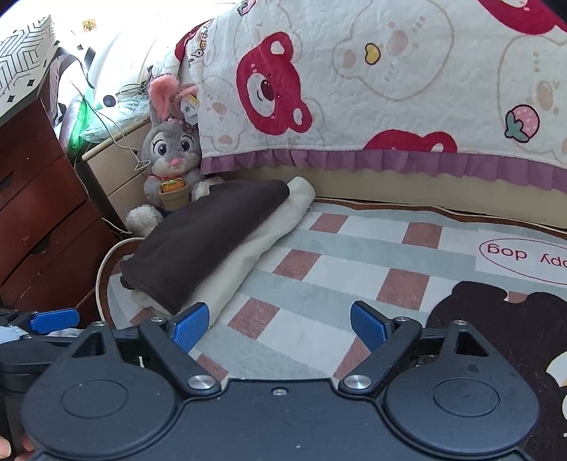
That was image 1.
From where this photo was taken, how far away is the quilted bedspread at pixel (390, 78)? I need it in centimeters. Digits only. 36.3
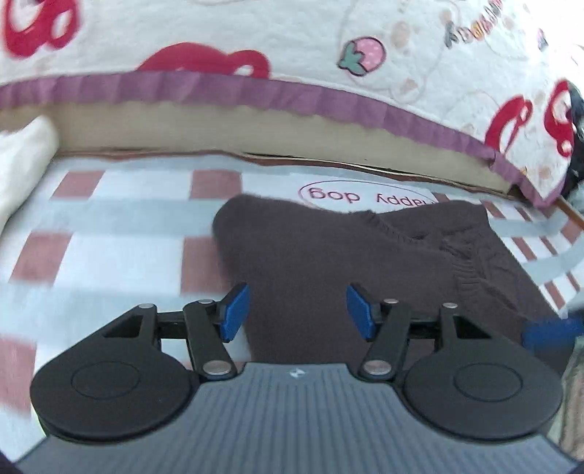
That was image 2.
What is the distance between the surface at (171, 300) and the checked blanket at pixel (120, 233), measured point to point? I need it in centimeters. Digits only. 9.9
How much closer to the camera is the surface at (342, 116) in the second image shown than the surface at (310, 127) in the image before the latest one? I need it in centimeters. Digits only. 11.3
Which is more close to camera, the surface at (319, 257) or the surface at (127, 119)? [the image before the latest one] surface at (319, 257)
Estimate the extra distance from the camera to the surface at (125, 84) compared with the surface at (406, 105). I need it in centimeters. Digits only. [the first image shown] 45.0
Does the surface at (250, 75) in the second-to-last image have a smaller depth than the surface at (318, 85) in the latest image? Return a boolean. false
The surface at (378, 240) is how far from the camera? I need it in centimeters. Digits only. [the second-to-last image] 47.2
